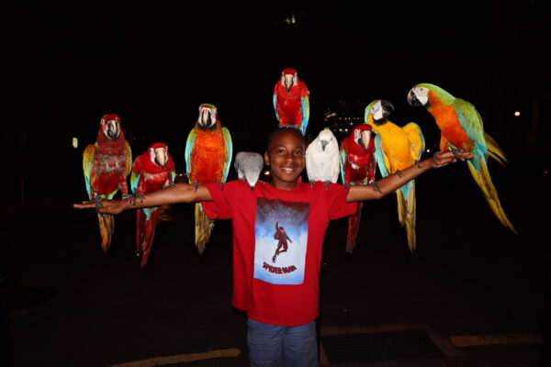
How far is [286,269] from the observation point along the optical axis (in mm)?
2369

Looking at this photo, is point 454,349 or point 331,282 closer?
point 454,349

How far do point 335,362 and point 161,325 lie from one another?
7.80 feet

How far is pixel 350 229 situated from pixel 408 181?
0.65 metres

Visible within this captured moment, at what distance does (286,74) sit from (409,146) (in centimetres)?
100

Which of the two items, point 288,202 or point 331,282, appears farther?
point 331,282

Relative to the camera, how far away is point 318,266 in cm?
251

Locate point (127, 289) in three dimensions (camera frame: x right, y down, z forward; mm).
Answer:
(-2483, 1776, 6020)

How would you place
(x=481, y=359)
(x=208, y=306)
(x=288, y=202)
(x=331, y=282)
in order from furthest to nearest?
(x=331, y=282) → (x=208, y=306) → (x=481, y=359) → (x=288, y=202)

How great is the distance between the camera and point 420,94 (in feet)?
8.14

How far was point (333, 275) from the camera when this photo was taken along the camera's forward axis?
22.1 feet

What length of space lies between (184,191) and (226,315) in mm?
3359

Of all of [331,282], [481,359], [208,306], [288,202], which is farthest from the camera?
[331,282]

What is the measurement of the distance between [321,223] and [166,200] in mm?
1030

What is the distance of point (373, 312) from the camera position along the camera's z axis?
518 cm

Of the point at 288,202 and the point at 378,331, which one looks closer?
the point at 288,202

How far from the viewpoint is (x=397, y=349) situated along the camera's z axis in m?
4.15

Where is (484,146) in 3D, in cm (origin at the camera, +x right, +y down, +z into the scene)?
(135, -24, 233)

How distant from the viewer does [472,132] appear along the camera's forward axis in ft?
7.63

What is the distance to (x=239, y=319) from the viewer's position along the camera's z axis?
4957 mm

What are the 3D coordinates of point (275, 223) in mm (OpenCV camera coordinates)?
(3, 263, 2371)

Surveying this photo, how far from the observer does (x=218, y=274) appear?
22.1ft

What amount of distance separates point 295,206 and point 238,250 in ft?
1.68
